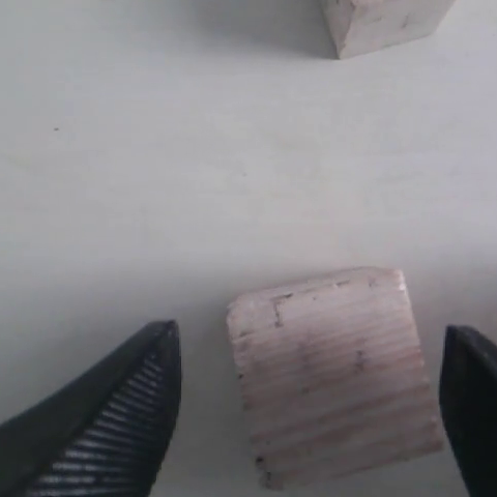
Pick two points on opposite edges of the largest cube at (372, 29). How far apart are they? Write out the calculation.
True size ≈ 4.0 cm
Edge pixels: (329, 29), (435, 29)
Size in pixels = 435 - 329 = 106 px
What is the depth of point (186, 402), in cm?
18.1
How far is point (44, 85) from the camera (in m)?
0.185
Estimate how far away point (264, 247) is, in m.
0.187
